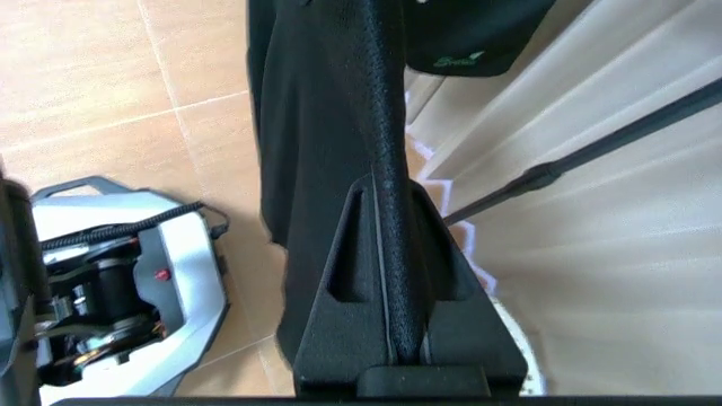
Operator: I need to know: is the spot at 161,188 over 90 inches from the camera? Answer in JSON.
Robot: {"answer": false}
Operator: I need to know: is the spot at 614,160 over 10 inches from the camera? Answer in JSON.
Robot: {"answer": true}
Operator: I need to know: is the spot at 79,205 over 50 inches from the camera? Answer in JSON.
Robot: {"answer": false}
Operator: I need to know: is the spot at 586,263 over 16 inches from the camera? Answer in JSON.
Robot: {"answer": true}
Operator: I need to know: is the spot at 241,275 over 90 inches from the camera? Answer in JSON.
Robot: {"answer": false}
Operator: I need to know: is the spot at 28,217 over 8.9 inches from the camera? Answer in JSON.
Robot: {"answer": true}
